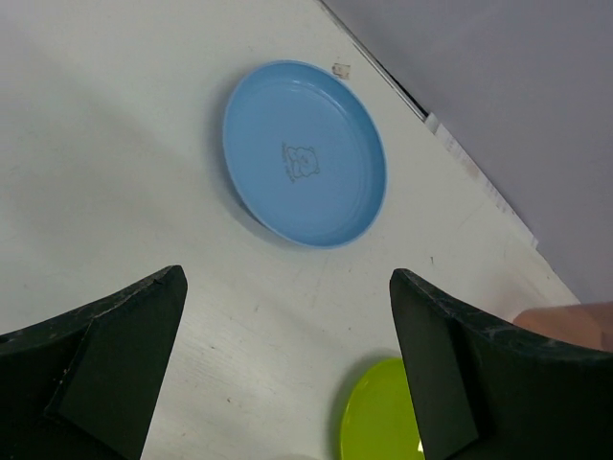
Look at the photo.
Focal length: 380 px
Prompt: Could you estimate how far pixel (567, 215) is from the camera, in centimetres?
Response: 60.6 cm or so.

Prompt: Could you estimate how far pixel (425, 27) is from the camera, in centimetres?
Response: 46.9 cm or so.

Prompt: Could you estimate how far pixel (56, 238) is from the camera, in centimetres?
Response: 27.6 cm or so.

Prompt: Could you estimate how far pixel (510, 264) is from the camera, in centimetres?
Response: 59.3 cm or so.

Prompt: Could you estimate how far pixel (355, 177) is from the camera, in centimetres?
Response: 43.5 cm or so.

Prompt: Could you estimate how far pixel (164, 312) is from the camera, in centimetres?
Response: 13.0 cm or so.

